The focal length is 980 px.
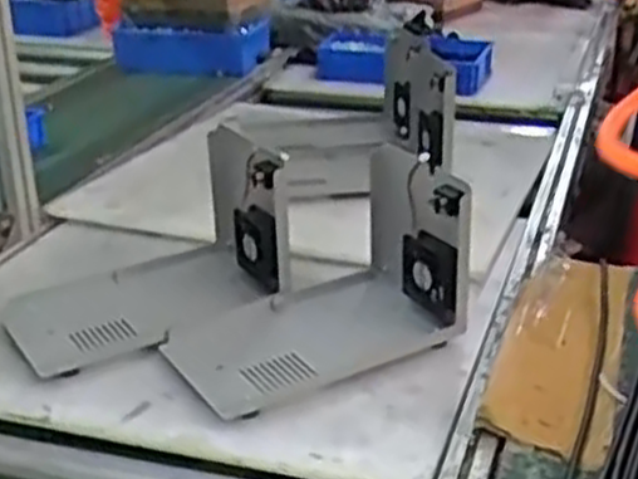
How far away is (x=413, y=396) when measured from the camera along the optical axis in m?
0.945

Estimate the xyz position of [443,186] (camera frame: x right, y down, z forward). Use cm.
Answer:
(12.3, -5.2, 95.9)

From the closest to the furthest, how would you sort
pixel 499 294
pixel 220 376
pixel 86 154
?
pixel 220 376 → pixel 499 294 → pixel 86 154

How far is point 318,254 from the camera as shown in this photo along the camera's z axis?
1.172m

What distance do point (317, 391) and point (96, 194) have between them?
1.829ft

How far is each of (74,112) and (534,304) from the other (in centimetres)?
84.4

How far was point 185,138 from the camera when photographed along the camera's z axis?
1.639m

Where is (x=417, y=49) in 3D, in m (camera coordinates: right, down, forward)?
(0.145, -0.278, 1.436)

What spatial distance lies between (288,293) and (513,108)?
3.024ft

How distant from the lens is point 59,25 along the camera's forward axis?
2215 millimetres

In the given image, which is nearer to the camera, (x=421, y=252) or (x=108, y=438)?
(x=108, y=438)

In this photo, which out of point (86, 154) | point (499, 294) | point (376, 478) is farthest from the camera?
point (86, 154)

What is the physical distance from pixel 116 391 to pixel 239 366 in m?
0.118

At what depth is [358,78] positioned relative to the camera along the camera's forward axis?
1.870 meters

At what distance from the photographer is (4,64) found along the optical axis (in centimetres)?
115.1

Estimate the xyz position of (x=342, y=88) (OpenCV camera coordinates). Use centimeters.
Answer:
(4.5, -29.0, 188.7)

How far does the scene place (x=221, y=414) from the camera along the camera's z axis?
90.1cm

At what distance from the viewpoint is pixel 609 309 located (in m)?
1.098

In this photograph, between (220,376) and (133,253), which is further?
(133,253)

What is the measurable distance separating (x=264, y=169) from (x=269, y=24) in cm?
104.2

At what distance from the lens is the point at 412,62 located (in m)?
1.428

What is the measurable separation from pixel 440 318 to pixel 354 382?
12.7cm

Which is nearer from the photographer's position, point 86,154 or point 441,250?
point 441,250
